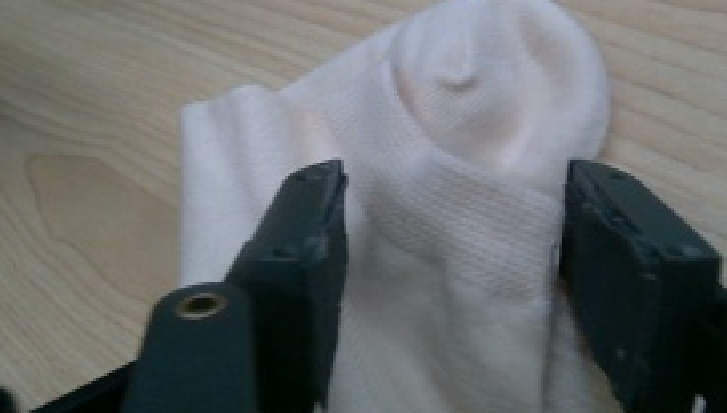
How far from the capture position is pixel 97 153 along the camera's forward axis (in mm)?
165

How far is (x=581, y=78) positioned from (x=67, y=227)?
0.426ft

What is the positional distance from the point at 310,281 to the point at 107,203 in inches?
4.06

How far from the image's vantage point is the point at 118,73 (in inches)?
7.11

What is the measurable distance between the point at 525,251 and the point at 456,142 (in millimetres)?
28

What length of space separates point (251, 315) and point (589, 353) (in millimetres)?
52

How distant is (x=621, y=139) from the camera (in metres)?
0.114

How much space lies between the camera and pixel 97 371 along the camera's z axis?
0.416ft

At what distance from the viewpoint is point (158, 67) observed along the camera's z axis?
0.176 meters

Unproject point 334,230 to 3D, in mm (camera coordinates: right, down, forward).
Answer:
(-4, 3, 82)

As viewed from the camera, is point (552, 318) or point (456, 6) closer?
point (552, 318)

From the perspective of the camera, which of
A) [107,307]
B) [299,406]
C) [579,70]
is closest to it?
[299,406]

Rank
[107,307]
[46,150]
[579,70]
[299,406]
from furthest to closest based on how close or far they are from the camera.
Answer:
[46,150]
[107,307]
[579,70]
[299,406]

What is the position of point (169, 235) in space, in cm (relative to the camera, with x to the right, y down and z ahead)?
(-4.6, 0.7, 14.3)

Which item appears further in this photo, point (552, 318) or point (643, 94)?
point (643, 94)

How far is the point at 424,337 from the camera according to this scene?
91 mm

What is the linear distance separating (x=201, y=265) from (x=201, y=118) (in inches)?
1.68

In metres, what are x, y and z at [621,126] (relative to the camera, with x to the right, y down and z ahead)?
(0.054, -0.017, 0.116)

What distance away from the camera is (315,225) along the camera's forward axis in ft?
0.253

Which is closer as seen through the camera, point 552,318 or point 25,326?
point 552,318

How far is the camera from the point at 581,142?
10.0cm

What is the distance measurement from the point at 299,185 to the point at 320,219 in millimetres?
14

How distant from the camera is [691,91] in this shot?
11.7 cm
